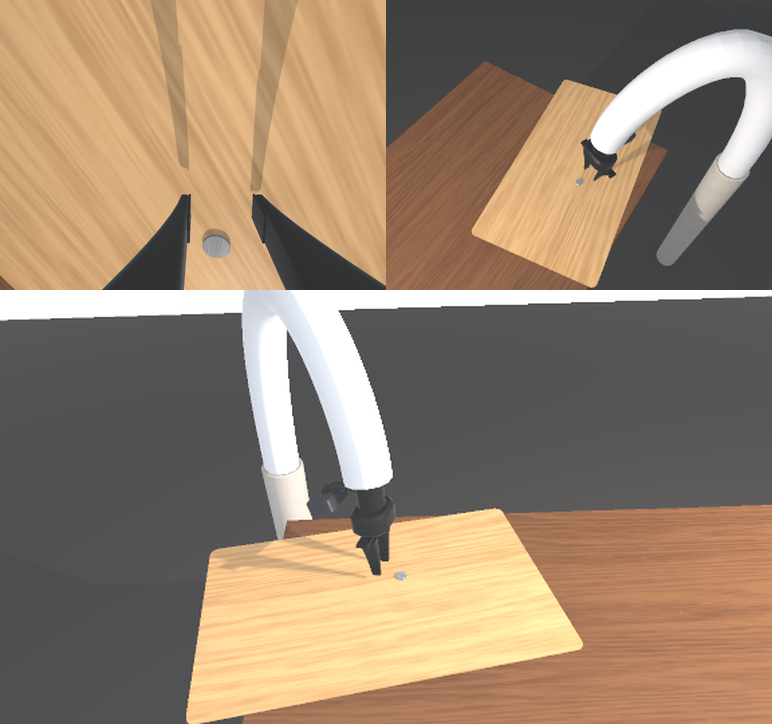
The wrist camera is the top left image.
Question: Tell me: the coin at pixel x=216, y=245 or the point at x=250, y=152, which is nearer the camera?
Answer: Pretty sure it's the point at x=250, y=152.

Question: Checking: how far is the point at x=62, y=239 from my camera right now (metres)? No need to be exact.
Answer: It's roughly 0.17 metres from the lens.

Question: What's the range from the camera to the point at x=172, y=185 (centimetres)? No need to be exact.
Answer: Estimated at 14 centimetres.

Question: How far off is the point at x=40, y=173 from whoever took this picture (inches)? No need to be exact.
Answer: Depth: 6 inches.

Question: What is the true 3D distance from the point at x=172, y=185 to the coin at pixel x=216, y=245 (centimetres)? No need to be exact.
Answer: It comes to 5 centimetres.

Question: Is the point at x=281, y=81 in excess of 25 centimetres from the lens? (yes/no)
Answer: no

